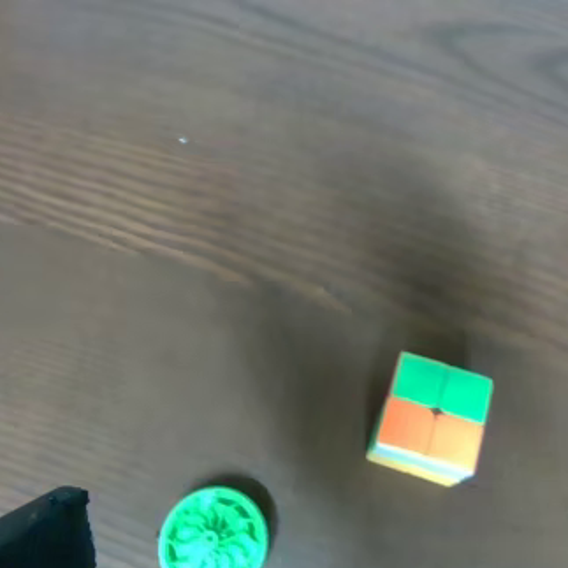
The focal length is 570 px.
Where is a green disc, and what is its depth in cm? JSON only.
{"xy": [213, 544], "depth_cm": 27.3}
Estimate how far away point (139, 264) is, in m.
0.35
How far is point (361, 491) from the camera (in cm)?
31.1
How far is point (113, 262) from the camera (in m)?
0.35
